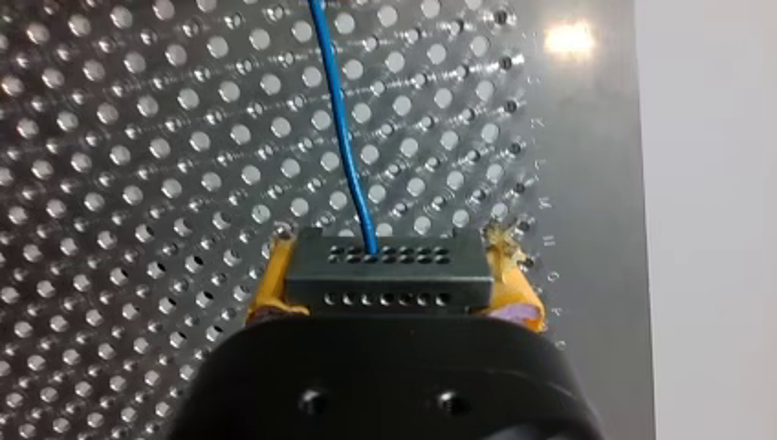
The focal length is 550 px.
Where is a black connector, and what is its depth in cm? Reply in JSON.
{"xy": [385, 286], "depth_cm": 10.9}
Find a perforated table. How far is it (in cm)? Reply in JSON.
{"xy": [138, 138], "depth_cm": 27.4}
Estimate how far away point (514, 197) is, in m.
0.304
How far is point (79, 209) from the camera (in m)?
0.282
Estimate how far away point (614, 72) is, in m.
0.288
